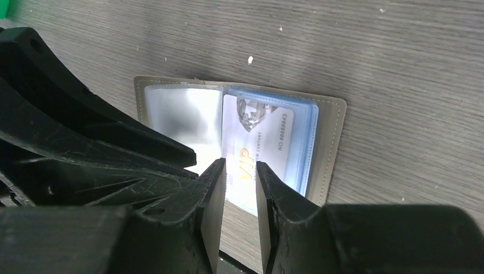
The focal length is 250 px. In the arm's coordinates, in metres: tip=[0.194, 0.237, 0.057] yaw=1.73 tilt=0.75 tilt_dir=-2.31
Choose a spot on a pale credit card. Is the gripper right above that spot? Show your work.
Pale credit card: pixel (256, 122)
Spot straight below the gripper: (259, 151)
Offset right in the picture ≈ -0.002 m
Offset up in the picture ≈ 0.021 m
Picture right, in the arm's axes = (cos(yaw), sin(yaw)) = (cos(1.73), sin(1.73)) = (-0.159, 0.987)
Picture up, in the arm's axes = (-sin(yaw), cos(yaw)) = (-0.987, -0.159)
Move = offset right × picture right + offset up × picture up = -0.002 × (-0.159, 0.987) + 0.021 × (-0.987, -0.159) = (-0.020, -0.005) m
Goal = tip + move = (0.194, 0.237) + (-0.020, -0.005) = (0.174, 0.232) m
Length of the move = √((-0.020)² + (-0.005)²) = 0.021 m
Lined up (within 0.02 m)? 0.021 ≥ 0.02, so no
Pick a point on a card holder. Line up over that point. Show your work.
Card holder: pixel (157, 89)
Spot straight below the gripper: (259, 151)
Offset right in the picture ≈ -0.095 m
Offset up in the picture ≈ 0.037 m
Picture right, in the arm's axes = (cos(yaw), sin(yaw)) = (cos(1.73), sin(1.73)) = (-0.159, 0.987)
Picture up, in the arm's axes = (-sin(yaw), cos(yaw)) = (-0.987, -0.159)
Move = offset right × picture right + offset up × picture up = -0.095 × (-0.159, 0.987) + 0.037 × (-0.987, -0.159) = (-0.021, -0.100) m
Goal = tip + move = (0.194, 0.237) + (-0.021, -0.100) = (0.173, 0.137) m
Length of the move = √((-0.021)² + (-0.100)²) = 0.102 m
Lined up before the move (within 0.02 m)? 0.102 ≥ 0.02, so no
